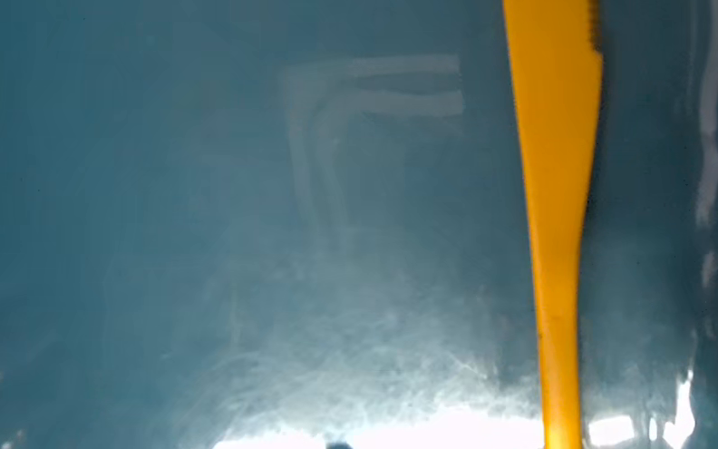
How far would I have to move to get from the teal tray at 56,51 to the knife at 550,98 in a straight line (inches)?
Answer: 2.9in
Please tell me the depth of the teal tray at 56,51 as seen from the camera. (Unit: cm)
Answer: 10.8cm
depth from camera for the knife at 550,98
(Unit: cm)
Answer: 8.6cm
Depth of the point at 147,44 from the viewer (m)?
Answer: 0.104m
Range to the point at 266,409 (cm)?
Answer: 12.3cm
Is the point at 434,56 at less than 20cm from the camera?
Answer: yes
